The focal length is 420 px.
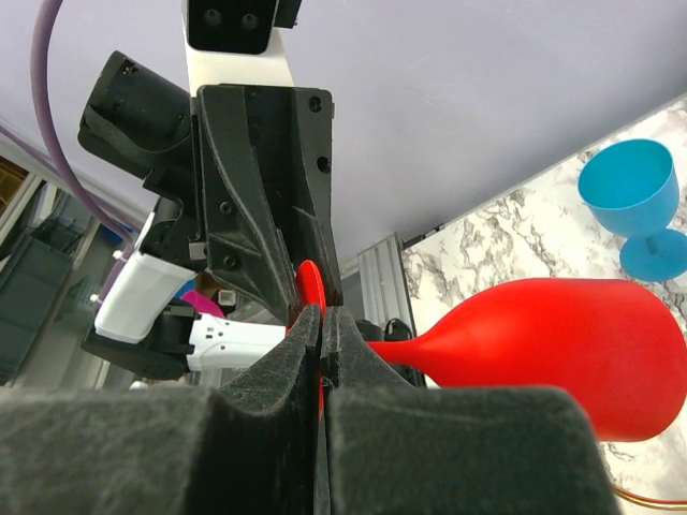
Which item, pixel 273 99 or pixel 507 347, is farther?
pixel 273 99

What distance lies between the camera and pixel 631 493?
1.376 feet

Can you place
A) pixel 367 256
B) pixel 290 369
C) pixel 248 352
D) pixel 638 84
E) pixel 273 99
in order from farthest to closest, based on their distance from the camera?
pixel 367 256 > pixel 638 84 > pixel 248 352 > pixel 273 99 > pixel 290 369

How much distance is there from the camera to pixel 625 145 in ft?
1.411

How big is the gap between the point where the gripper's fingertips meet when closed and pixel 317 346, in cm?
4.2

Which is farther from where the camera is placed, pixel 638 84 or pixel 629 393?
pixel 638 84

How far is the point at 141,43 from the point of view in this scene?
1.770 ft

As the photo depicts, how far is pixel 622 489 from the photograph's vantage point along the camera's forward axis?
0.426 meters

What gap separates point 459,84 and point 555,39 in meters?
0.132

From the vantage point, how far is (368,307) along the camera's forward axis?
0.781 metres

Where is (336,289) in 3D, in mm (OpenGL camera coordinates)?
(-4, -13, -189)

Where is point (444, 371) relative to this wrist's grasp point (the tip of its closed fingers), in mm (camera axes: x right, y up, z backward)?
(50, -30, -33)

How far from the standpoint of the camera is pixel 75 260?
215.1 cm

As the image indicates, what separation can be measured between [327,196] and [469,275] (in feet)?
1.673

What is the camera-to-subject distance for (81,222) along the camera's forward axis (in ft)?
7.069

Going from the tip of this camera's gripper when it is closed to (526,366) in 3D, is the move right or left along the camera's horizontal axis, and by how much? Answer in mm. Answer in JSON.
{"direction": "right", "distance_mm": 82}

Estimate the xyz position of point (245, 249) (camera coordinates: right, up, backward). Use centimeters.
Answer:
(-5.1, 0.5, -21.5)

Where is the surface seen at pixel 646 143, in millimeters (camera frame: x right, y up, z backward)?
(299, 115, -414)

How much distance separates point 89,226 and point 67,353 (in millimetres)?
674

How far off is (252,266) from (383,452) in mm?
192

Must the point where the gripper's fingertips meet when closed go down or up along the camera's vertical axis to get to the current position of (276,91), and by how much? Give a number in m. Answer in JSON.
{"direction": "up", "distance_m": 0.105}

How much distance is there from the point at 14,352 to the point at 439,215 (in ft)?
5.694

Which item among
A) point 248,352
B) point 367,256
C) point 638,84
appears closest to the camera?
point 248,352

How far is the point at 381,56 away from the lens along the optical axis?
0.559 metres

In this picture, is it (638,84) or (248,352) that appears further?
(638,84)

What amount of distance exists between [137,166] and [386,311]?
525 mm

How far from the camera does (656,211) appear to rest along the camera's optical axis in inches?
15.85
